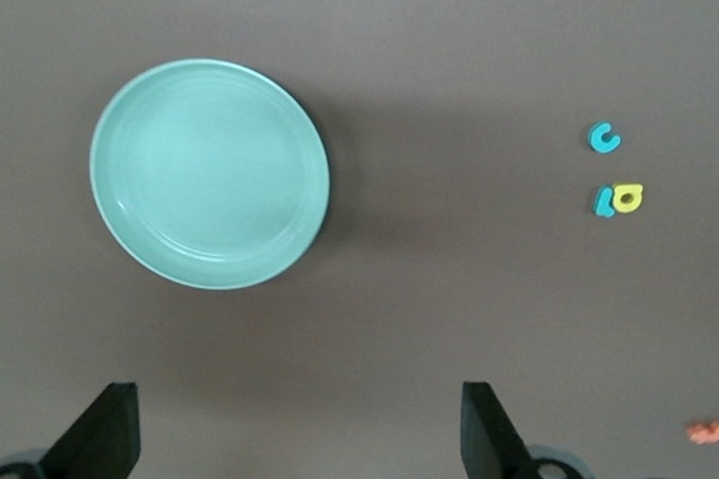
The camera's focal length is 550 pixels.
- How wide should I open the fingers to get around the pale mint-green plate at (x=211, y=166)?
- roughly 19.7 cm
